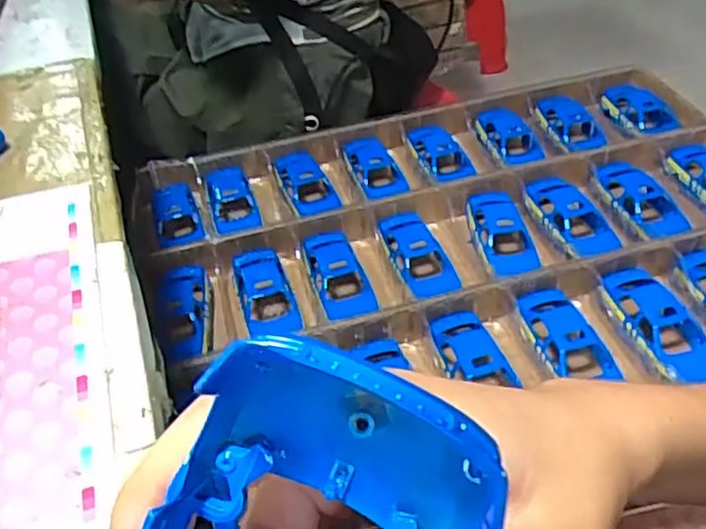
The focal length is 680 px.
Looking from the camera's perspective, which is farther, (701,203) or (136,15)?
(136,15)

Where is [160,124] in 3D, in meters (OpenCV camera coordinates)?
(-0.257, -0.187, 0.912)

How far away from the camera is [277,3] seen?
2.608 feet

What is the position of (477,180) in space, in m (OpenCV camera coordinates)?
(0.129, -0.086, 0.706)

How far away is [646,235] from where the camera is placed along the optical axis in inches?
25.60

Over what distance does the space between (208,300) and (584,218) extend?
14.92 inches

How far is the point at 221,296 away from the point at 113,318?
32.1 centimetres

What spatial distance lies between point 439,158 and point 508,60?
130.4cm

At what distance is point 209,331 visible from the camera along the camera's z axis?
0.608 m

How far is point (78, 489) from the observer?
0.876 feet

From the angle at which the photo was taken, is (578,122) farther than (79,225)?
Yes

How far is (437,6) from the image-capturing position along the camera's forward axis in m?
1.273

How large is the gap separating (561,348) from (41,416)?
1.319ft

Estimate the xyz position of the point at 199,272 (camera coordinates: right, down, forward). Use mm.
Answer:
(-147, 7, 655)

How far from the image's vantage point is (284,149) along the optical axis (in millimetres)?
787

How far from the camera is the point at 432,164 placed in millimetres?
781

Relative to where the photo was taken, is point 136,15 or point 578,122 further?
point 136,15

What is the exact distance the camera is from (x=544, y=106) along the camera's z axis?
81.1 cm

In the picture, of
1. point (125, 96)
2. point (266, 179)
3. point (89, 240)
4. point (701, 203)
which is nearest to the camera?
point (89, 240)

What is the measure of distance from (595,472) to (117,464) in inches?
7.58

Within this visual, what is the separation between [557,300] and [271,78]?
1.448ft

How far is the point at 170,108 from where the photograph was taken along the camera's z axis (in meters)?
0.909

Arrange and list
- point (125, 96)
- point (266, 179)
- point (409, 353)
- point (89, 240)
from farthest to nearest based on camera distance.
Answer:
point (125, 96)
point (266, 179)
point (409, 353)
point (89, 240)
